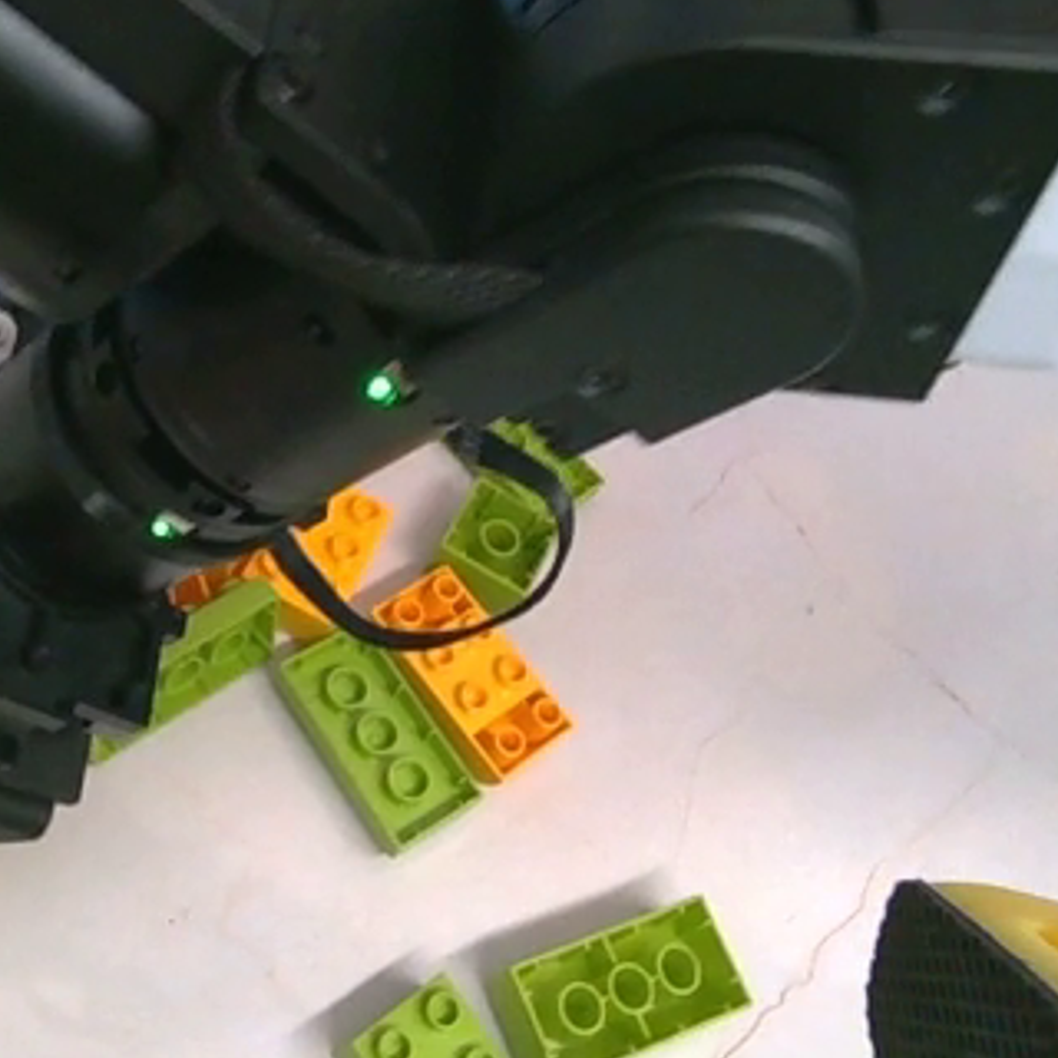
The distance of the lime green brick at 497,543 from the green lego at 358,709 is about 7.6 cm.
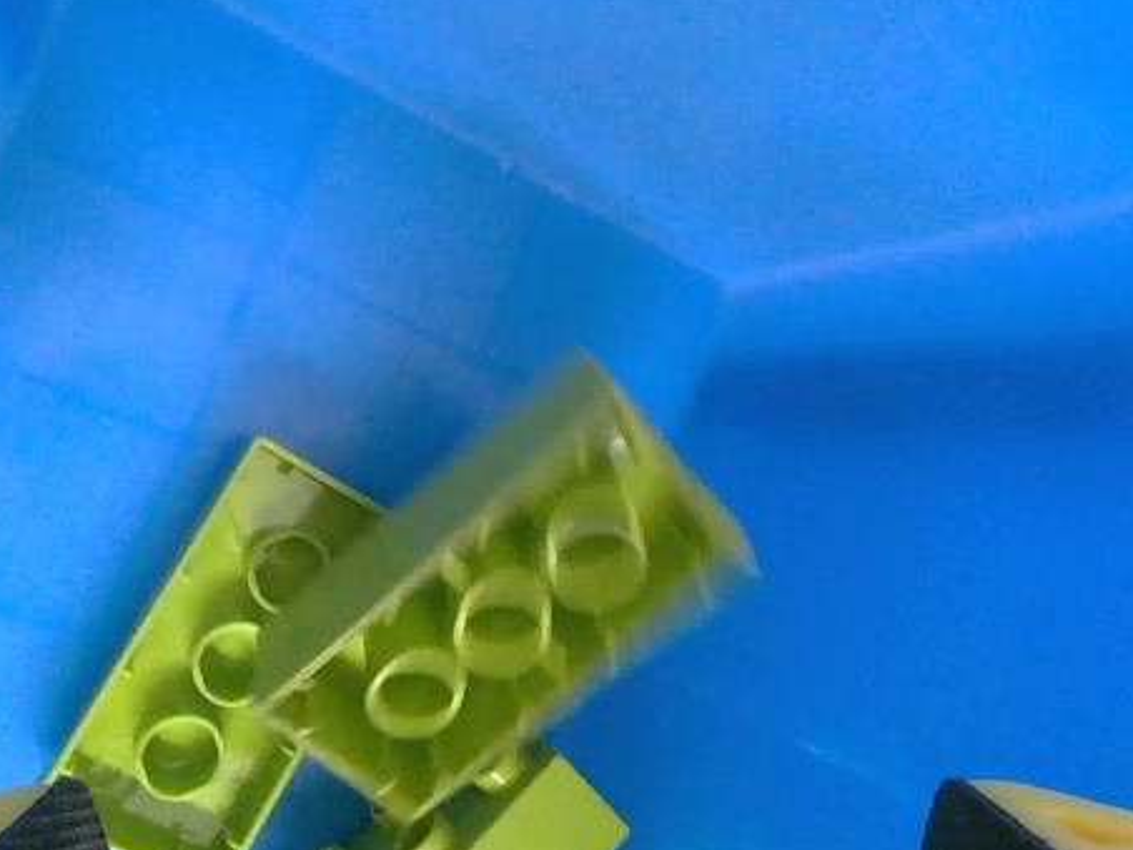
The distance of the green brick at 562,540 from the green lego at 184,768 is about 6.9 cm.
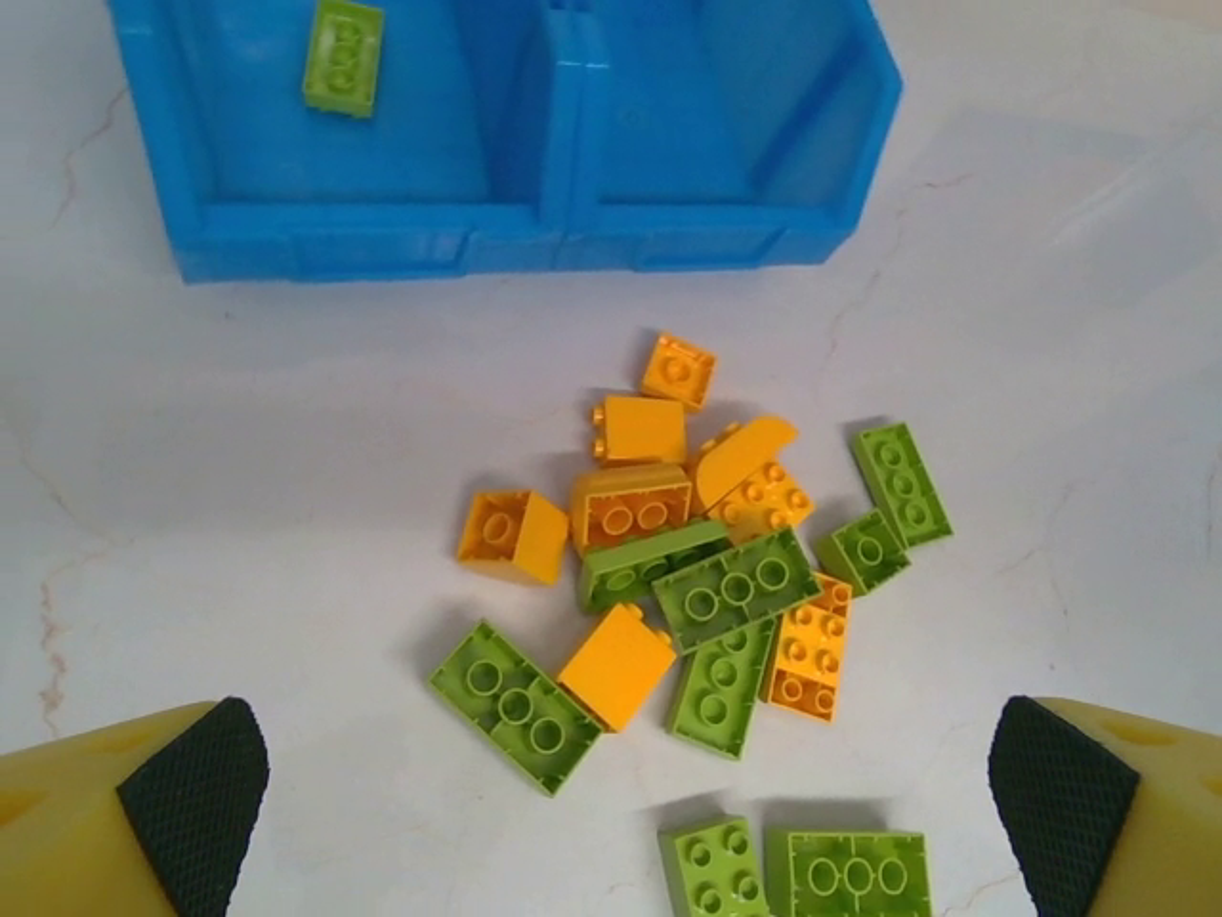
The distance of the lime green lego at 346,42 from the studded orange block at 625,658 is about 32.1 cm.
